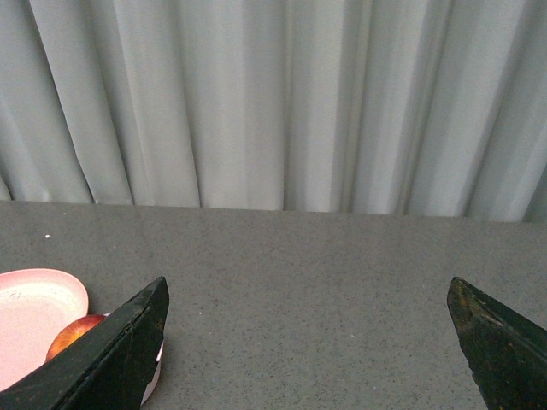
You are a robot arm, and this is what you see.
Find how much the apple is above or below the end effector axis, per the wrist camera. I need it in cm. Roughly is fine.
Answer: 19 down
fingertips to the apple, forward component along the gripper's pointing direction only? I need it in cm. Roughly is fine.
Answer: 15
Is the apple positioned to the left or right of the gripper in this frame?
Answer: left
